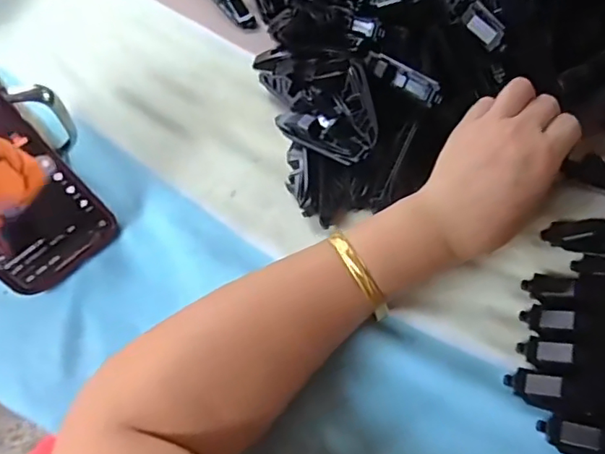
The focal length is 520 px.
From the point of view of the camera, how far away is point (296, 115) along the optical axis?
1.251ft

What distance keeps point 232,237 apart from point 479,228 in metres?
0.169

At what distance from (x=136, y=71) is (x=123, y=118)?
5.7 centimetres

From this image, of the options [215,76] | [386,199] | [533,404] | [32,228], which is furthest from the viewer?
[215,76]

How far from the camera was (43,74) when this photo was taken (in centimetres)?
49.4

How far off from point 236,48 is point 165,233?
0.188 m

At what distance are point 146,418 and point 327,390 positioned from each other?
0.099 m

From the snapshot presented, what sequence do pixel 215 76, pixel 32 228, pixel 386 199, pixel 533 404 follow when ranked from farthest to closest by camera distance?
pixel 215 76 → pixel 32 228 → pixel 386 199 → pixel 533 404

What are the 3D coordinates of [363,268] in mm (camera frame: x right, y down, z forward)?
(35, 23, 289)

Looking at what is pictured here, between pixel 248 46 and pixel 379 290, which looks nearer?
pixel 379 290

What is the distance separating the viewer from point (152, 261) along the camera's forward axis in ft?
1.250

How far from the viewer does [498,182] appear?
0.282 meters

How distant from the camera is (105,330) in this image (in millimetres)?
365

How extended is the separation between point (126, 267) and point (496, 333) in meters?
0.252

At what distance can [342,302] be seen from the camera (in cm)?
28.6

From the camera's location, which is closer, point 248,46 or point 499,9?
point 499,9

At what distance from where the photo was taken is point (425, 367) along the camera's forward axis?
30.7cm

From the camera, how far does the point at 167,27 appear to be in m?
0.508

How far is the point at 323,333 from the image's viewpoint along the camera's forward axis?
0.283 m

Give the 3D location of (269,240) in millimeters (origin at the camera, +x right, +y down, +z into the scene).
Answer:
(-20, 8, 364)

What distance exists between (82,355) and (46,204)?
102mm

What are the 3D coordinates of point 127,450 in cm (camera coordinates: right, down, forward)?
(-7.5, 9.8, 25.1)

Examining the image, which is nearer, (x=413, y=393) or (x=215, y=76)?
(x=413, y=393)
